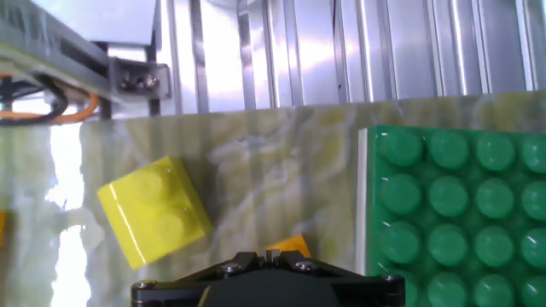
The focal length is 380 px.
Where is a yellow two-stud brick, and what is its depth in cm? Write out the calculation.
Location: (156, 214)
Opposite edges: (114, 230), (195, 192)
Span in pixels = √((195 - 114)² + (230 - 192)²) = 89 px
Physical span ≈ 6.3 cm
Distance from the camera = focal length · physical span / span in pixels = 380 · 6.3 / 89 = 26.9 cm
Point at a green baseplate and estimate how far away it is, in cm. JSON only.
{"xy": [455, 197], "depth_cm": 25.4}
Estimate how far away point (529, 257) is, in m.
0.255
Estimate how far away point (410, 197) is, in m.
0.254
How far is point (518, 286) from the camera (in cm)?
25.8
